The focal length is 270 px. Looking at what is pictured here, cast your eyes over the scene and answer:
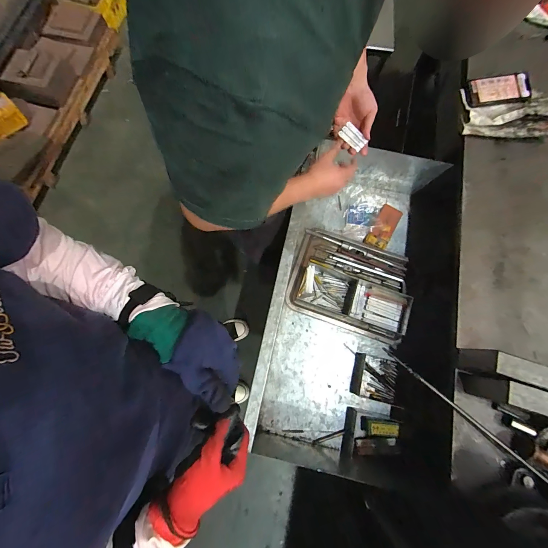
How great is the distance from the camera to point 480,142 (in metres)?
0.679

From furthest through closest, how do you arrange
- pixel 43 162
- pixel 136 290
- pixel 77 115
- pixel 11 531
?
pixel 77 115, pixel 43 162, pixel 136 290, pixel 11 531

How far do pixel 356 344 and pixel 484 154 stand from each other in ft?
1.894

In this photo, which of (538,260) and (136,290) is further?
(538,260)

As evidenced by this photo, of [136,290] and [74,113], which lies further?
[74,113]

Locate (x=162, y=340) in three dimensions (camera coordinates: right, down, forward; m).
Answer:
(-0.134, 0.079, 0.324)

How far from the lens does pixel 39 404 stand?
18.0 cm

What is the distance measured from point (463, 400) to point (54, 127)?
1.950 metres

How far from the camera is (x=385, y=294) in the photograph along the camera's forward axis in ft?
2.471

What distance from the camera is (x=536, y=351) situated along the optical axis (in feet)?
1.835

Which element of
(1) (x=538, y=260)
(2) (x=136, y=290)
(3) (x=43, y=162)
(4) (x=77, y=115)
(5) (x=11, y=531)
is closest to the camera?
(5) (x=11, y=531)

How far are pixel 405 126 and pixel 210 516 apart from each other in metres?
1.912

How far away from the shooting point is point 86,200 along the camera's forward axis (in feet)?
4.583

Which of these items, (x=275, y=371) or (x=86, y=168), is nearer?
(x=275, y=371)

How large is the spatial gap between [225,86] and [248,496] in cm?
145.0

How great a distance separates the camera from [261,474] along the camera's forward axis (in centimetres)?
118.2

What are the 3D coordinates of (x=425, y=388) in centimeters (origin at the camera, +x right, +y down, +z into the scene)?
(37.6, 28.4, 67.3)

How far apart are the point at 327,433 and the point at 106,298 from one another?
62.1 cm

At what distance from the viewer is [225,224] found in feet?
1.142

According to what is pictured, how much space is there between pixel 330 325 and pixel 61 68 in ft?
5.687

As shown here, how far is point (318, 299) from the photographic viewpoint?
0.768 metres

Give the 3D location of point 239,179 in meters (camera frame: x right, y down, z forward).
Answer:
(-0.031, -0.086, 0.249)

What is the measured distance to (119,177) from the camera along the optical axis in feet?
4.581
